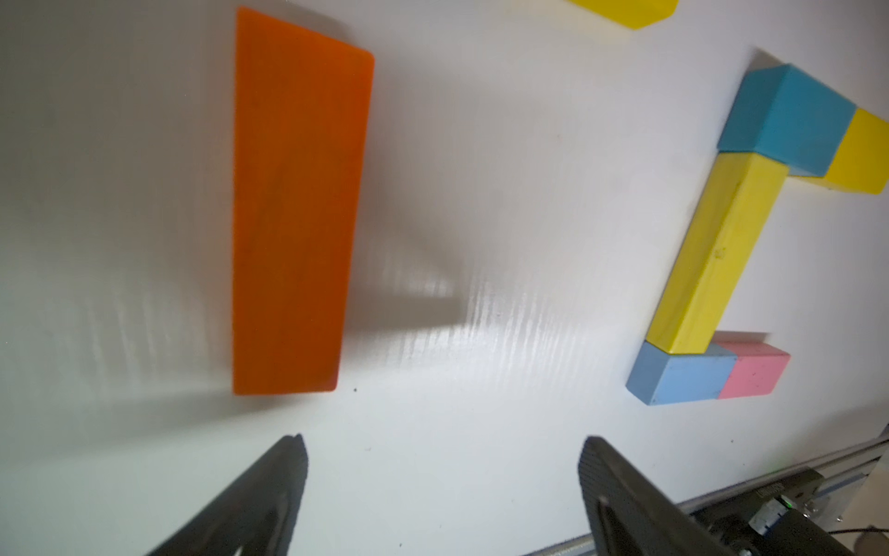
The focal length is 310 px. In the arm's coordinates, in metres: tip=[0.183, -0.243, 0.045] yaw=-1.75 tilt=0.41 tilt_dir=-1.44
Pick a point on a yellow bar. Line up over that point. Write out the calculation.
Yellow bar: pixel (745, 180)
Going straight down, the gripper lands at: (413, 385)
Offset right in the picture ≈ 0.143 m
Offset up in the picture ≈ 0.072 m
Picture right, in the arm's axes = (cos(yaw), sin(yaw)) = (cos(-1.75), sin(-1.75)) = (-0.178, -0.984)
Picture up, in the arm's axes = (-sin(yaw), cos(yaw)) = (0.984, -0.178)
Move = offset right · picture right + offset up · picture up = 0.143 · (-0.178, -0.984) + 0.072 · (0.984, -0.178) = (0.045, -0.154) m
Target = tip + move = (0.183, -0.243) + (0.045, -0.154) = (0.228, -0.397) m
Length of the move = √(0.045² + (-0.154)²) = 0.160 m
Lined up before the move (within 0.02 m)? 0.160 ≥ 0.02, so no
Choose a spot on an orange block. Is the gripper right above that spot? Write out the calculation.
Orange block: pixel (303, 78)
Going straight down, the gripper lands at: (413, 385)
Offset right in the picture ≈ -0.026 m
Offset up in the picture ≈ 0.096 m
Picture right, in the arm's axes = (cos(yaw), sin(yaw)) = (cos(-1.75), sin(-1.75)) = (-0.178, -0.984)
Picture up, in the arm's axes = (-sin(yaw), cos(yaw)) = (0.984, -0.178)
Move = offset right · picture right + offset up · picture up = -0.026 · (-0.178, -0.984) + 0.096 · (0.984, -0.178) = (0.099, 0.008) m
Target = tip + move = (0.183, -0.243) + (0.099, 0.008) = (0.282, -0.235) m
Length of the move = √(0.099² + 0.008²) = 0.099 m
Lined up (within 0.02 m)? 0.099 ≥ 0.02, so no
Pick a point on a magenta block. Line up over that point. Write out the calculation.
Magenta block: pixel (760, 363)
Going straight down, the gripper lands at: (413, 385)
Offset right in the picture ≈ 0.206 m
Offset up in the picture ≈ -0.029 m (as if seen from straight overhead; perspective puts the point's pixel above the landing spot)
Picture right, in the arm's axes = (cos(yaw), sin(yaw)) = (cos(-1.75), sin(-1.75)) = (-0.178, -0.984)
Picture up, in the arm's axes = (-sin(yaw), cos(yaw)) = (0.984, -0.178)
Move = offset right · picture right + offset up · picture up = 0.206 · (-0.178, -0.984) + (-0.029) · (0.984, -0.178) = (-0.065, -0.198) m
Target = tip + move = (0.183, -0.243) + (-0.065, -0.198) = (0.118, -0.441) m
Length of the move = √((-0.065)² + (-0.198)²) = 0.208 m
Lined up before the move (within 0.02 m)? 0.208 ≥ 0.02, so no
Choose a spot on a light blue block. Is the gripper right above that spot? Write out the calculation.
Light blue block: pixel (788, 122)
Going straight down, the gripper lands at: (413, 385)
Offset right in the picture ≈ 0.156 m
Offset up in the picture ≈ 0.092 m
Picture right, in the arm's axes = (cos(yaw), sin(yaw)) = (cos(-1.75), sin(-1.75)) = (-0.178, -0.984)
Picture up, in the arm's axes = (-sin(yaw), cos(yaw)) = (0.984, -0.178)
Move = offset right · picture right + offset up · picture up = 0.156 · (-0.178, -0.984) + 0.092 · (0.984, -0.178) = (0.063, -0.170) m
Target = tip + move = (0.183, -0.243) + (0.063, -0.170) = (0.246, -0.413) m
Length of the move = √(0.063² + (-0.170)²) = 0.181 m
Lined up (within 0.02 m)? 0.181 ≥ 0.02, so no
